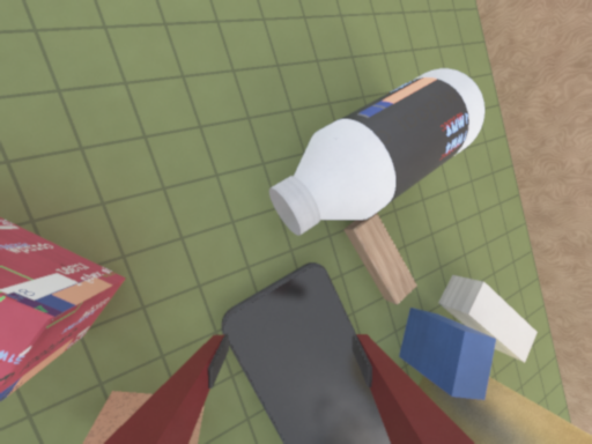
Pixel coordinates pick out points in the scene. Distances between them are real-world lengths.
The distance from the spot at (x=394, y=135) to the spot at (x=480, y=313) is 16.0 centimetres.
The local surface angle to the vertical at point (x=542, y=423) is 0°.
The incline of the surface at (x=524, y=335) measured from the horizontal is 0°.
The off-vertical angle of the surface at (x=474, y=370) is 90°.
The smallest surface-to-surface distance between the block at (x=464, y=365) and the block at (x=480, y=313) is 0.8 centimetres.
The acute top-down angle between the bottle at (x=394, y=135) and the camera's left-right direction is 32°.
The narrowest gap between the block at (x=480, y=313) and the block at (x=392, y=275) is 4.4 centimetres.
